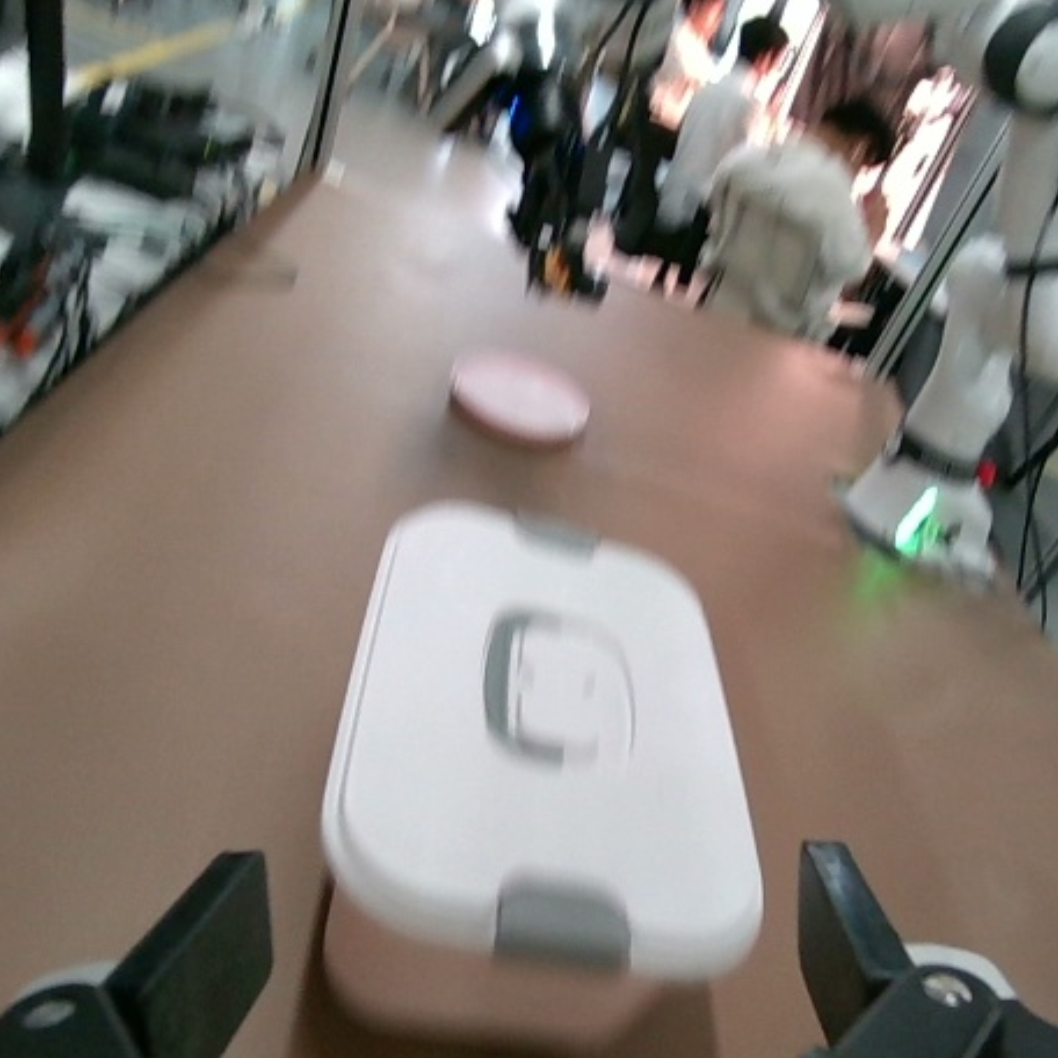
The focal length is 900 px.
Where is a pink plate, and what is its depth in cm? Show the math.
Pixel: (520, 393)
Endpoints: (450, 380), (588, 421)
Apparent size = √((588 − 450)² + (421 − 380)²) = 144 px
Physical size ≈ 18.1 cm
Distance = focal length × physical size / apparent size = 900 × 18.1 / 144 = 113.1 cm
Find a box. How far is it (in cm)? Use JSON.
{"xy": [544, 745], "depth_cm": 50.9}
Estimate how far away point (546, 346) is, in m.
1.387
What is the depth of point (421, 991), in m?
0.463
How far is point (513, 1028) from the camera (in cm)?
50.6
